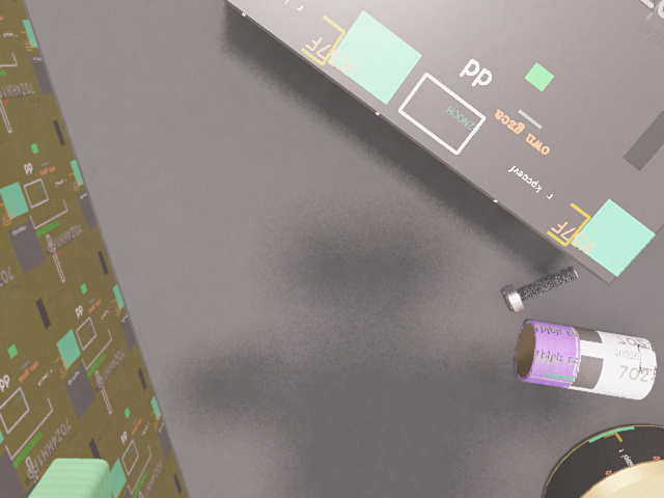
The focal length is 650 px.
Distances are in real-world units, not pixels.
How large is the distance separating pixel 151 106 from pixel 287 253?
82 mm

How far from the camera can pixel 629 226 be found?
7.41 inches

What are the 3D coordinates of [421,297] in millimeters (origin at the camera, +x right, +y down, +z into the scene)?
(39, 21, 286)

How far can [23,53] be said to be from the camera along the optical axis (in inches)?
36.09

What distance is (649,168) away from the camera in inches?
7.21

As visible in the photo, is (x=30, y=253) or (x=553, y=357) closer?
(x=553, y=357)

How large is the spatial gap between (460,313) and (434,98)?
0.132 meters

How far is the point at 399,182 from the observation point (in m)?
0.271

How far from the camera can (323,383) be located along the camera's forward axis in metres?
0.299

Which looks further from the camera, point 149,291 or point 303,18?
point 149,291

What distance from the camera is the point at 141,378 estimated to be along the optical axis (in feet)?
3.569

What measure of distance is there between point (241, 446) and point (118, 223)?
119 mm

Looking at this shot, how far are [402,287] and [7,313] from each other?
2.056 feet

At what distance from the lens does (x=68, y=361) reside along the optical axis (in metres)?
0.870

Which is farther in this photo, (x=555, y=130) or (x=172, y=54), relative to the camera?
(x=172, y=54)

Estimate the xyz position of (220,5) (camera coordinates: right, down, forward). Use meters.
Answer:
(-0.043, -0.094, 0.253)

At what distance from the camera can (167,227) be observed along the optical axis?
11.01 inches

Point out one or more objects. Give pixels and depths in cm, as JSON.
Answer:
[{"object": "battery", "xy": [585, 360], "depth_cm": 26.5}, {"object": "bolt", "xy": [537, 287], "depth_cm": 27.5}]
